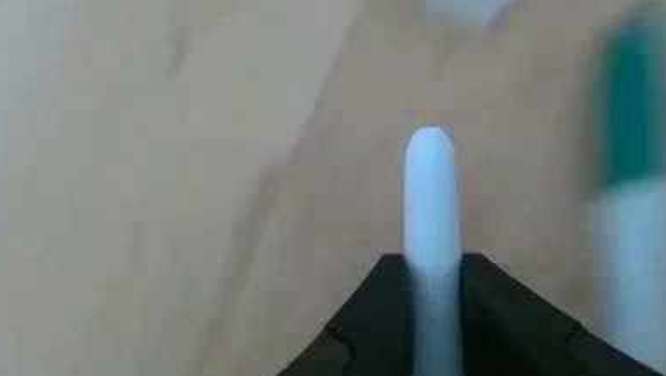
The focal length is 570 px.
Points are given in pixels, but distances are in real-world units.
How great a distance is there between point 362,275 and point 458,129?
1.48 inches

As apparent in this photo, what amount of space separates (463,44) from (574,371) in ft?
0.27

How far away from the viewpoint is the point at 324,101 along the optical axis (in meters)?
0.13

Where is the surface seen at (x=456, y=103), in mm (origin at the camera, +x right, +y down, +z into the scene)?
(27, -19, 122)

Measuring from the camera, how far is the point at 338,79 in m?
0.13

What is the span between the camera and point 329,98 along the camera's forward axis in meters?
0.13

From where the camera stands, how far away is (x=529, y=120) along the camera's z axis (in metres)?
0.12

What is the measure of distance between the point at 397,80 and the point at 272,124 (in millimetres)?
30

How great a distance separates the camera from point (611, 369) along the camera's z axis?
61mm

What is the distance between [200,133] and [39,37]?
0.161 feet

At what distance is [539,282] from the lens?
11.3 centimetres

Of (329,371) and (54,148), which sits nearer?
(329,371)

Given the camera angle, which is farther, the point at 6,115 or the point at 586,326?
the point at 6,115

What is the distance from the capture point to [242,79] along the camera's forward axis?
131 mm

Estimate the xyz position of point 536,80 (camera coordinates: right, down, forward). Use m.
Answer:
(0.045, -0.023, 0.120)

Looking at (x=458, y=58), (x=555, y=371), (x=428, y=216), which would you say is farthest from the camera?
(x=458, y=58)

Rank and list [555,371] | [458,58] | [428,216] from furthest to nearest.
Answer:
[458,58] → [428,216] → [555,371]

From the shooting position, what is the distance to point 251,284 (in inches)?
4.80

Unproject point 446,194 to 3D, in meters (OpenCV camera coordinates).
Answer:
(0.021, 0.001, 0.100)

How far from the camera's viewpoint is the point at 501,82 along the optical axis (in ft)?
0.40

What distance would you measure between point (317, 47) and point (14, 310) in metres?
0.09

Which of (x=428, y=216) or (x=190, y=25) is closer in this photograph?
(x=428, y=216)
